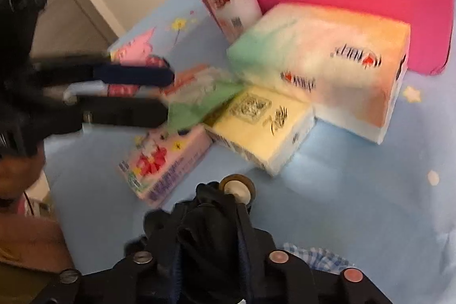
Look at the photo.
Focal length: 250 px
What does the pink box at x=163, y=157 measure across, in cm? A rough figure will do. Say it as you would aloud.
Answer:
Six centimetres.
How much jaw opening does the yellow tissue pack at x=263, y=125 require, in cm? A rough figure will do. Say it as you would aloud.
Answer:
Six centimetres.
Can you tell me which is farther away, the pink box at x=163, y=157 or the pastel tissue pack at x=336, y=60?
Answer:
The pink box.
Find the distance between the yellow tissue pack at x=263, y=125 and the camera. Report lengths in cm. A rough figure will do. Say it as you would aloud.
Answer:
Sixteen centimetres.
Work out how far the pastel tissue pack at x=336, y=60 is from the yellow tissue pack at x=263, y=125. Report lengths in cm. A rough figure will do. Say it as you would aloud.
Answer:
Seven centimetres.
